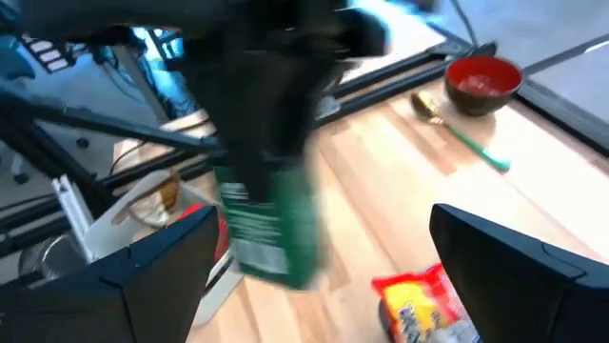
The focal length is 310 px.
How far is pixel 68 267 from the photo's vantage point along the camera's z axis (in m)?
0.96

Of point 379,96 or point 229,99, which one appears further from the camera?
point 379,96

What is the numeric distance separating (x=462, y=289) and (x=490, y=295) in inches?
0.47

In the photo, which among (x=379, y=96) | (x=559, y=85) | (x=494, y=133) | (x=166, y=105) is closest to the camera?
(x=494, y=133)

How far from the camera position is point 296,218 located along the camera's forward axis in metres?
0.15

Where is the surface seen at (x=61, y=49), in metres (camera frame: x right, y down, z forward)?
(-1.036, -0.516, 1.315)

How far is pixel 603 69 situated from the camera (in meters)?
1.79

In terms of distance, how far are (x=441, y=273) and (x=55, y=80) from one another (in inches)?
124.82

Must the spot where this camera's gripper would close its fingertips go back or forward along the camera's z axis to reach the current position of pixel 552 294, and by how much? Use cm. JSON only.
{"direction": "back", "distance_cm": 4.7}

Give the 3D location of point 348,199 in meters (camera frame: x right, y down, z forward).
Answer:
(0.069, 0.046, 0.469)

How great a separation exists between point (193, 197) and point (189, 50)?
34.0 cm

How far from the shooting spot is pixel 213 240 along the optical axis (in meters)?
0.10

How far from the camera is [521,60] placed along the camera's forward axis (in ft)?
6.41

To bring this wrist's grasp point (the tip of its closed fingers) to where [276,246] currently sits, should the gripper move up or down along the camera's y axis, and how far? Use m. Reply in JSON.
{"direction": "down", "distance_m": 0.021}

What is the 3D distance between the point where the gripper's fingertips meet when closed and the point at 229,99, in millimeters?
61

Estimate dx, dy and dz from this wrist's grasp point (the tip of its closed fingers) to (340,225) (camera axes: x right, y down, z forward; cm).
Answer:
(4.3, 6.1, 33.5)

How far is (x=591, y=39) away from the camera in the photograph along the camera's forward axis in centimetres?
197.2

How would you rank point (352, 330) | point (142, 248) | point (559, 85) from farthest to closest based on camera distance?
point (559, 85)
point (352, 330)
point (142, 248)

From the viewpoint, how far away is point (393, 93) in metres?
0.60

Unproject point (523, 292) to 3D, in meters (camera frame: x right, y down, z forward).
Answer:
(0.050, 0.028, 0.069)

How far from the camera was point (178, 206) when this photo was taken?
1.465 feet

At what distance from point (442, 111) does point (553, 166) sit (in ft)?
0.61

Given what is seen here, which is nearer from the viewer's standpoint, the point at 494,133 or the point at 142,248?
the point at 142,248

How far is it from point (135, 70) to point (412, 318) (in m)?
1.52

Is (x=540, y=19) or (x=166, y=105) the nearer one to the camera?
(x=166, y=105)

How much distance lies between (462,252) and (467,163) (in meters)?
0.44

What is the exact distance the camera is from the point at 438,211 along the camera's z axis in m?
0.10
